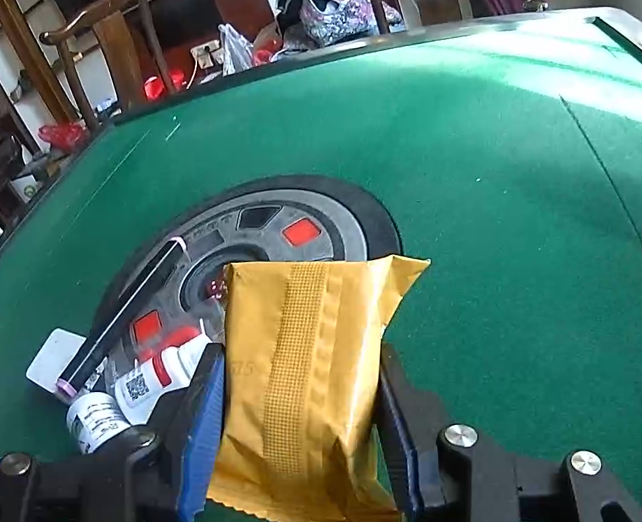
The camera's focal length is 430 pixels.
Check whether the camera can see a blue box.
No.
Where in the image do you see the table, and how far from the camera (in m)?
(514, 161), 0.279 m
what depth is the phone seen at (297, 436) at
This image doesn't seem to have a phone in it.
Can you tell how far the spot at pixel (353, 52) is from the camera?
It's 0.538 m away.
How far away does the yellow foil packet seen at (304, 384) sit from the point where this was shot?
Around 0.100 m.
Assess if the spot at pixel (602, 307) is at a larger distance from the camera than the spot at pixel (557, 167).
No.
